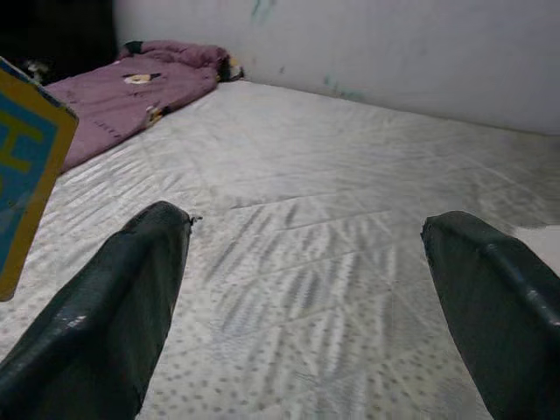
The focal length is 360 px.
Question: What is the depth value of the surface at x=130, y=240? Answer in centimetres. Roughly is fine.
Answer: 7

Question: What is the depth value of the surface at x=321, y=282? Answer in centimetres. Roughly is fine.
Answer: 59

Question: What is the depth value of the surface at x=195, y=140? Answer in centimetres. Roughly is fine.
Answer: 98

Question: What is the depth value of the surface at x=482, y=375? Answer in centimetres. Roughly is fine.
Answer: 8

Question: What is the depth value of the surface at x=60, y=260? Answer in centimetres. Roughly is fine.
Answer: 58

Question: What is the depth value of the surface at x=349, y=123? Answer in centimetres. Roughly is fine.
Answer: 118

